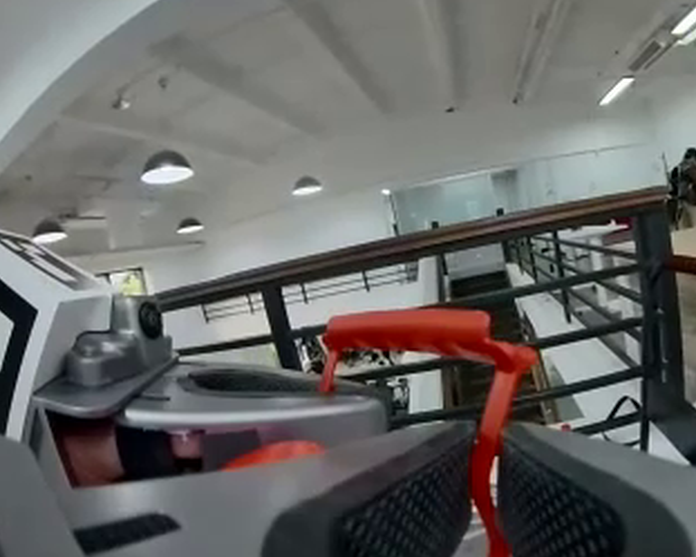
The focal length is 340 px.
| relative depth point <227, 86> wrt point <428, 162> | -1.67 m |
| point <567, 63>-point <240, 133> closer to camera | Point <567, 63> |
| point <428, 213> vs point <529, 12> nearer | Point <529, 12> |
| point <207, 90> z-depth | 4.71 m |
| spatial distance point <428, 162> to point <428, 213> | 1.02 m |
